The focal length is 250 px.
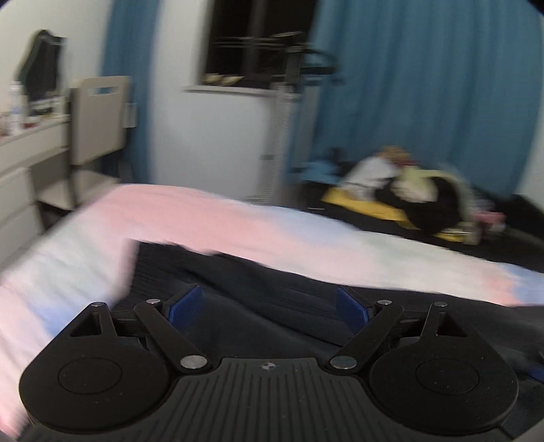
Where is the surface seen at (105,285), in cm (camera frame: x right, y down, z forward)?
(-22.3, 7.7, 29.5)

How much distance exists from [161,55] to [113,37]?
39.7 centimetres

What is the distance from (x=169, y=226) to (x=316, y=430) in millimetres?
435

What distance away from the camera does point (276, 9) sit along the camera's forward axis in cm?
110.3

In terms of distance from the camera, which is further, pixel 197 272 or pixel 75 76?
pixel 75 76

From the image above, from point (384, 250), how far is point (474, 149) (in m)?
1.385

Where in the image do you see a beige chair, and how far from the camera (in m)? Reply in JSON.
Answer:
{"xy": [95, 126], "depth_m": 0.786}

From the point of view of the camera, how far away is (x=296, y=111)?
105.1cm

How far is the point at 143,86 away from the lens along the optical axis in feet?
4.204

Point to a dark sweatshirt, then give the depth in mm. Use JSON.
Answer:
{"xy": [255, 282], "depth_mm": 299}

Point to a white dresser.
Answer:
[20,160]

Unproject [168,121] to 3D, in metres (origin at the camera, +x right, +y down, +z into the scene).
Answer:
(-0.643, -0.695, 1.467)

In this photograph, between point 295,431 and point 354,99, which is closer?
point 295,431

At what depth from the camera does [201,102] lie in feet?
4.549

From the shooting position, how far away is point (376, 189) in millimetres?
1041

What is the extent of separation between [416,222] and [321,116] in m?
0.750

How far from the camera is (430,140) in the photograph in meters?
1.227

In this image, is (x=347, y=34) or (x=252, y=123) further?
(x=252, y=123)

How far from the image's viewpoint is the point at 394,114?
3.953 feet

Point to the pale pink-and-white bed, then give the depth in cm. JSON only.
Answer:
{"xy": [238, 224], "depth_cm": 46.5}

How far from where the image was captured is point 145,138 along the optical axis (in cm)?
148.1
